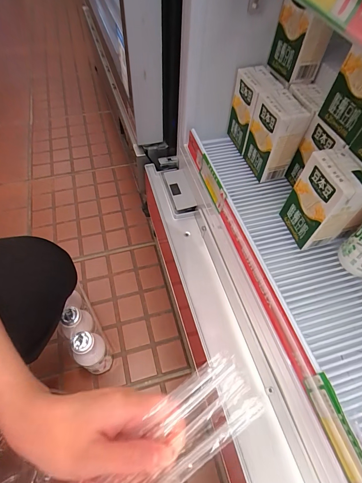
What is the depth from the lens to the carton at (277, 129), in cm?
40.8
